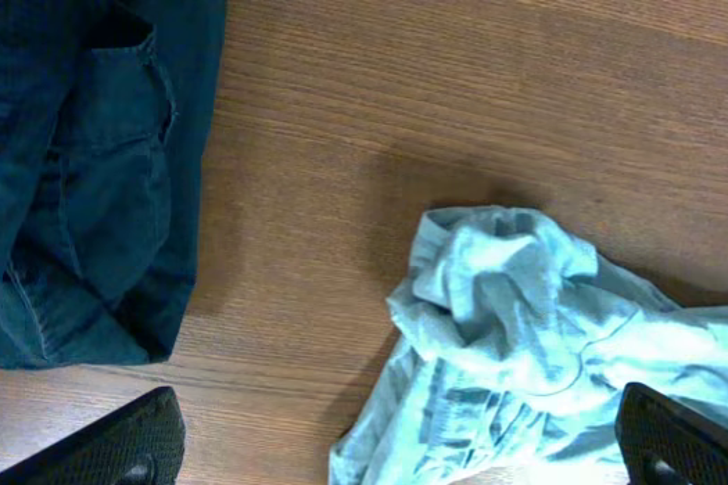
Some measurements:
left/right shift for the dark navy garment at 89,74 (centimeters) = 13.2 to the left
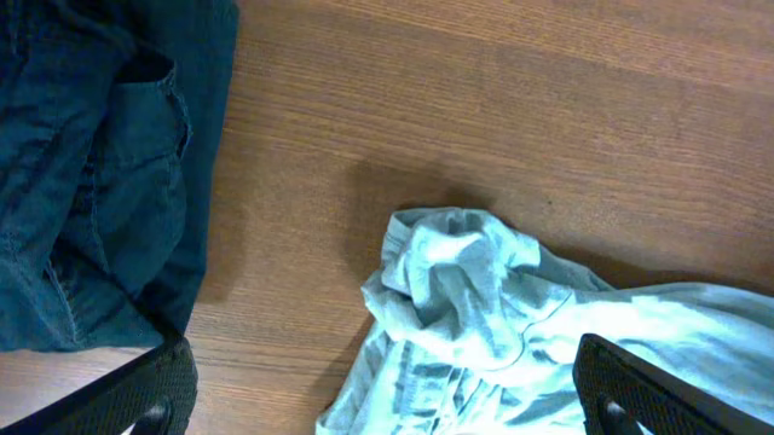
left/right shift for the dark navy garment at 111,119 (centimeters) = 14.1 to the left
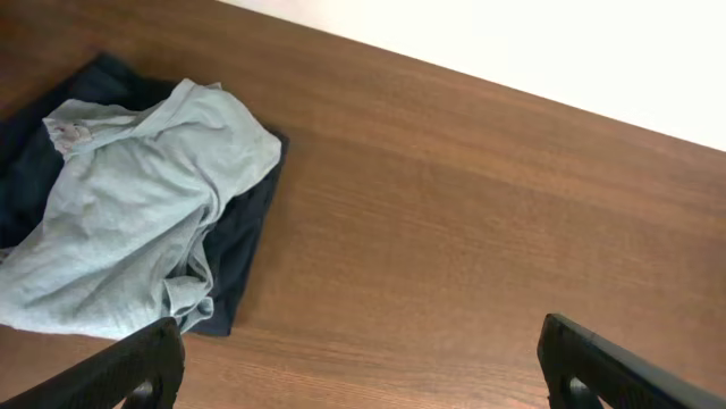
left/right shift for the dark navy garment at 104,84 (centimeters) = 27.2 to the left
